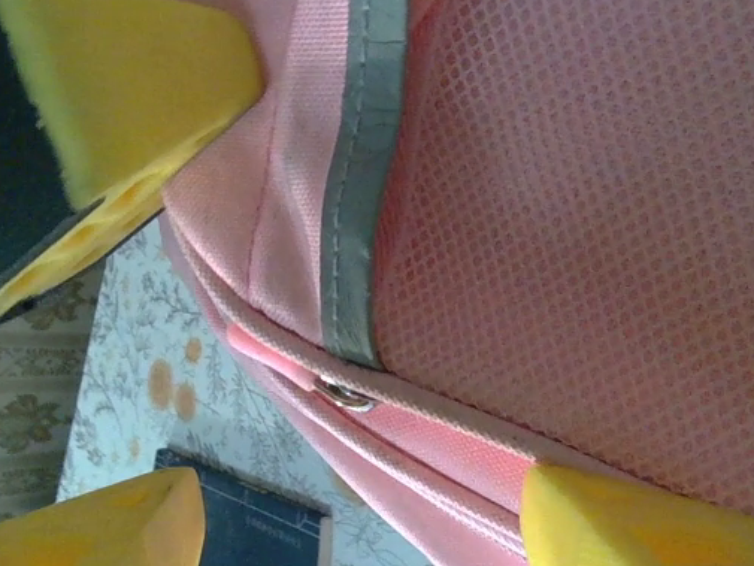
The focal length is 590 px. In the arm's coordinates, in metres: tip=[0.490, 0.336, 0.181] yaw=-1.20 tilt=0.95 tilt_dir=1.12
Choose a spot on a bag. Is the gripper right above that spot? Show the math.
Bag: at (590, 181)
Spot straight below the gripper: (433, 477)
Error right in the image ≈ 0.039 m
Error up in the image ≈ 0.043 m
Image right, in the arm's axes = (cos(yaw), sin(yaw)) = (cos(-1.20), sin(-1.20)) = (0.362, -0.932)
Image up, in the arm's axes = (-sin(yaw), cos(yaw)) = (0.932, 0.362)
Move = error right · image right + error up · image up = 0.039 · (0.362, -0.932) + 0.043 · (0.932, 0.362) = (0.054, -0.021) m
Goal = tip + move = (0.490, 0.336) + (0.054, -0.021) = (0.544, 0.315) m
Distance to move = √(0.054² + (-0.021)²) = 0.058 m
Lined up (within 0.02 m)? 0.058 ≥ 0.02, so no
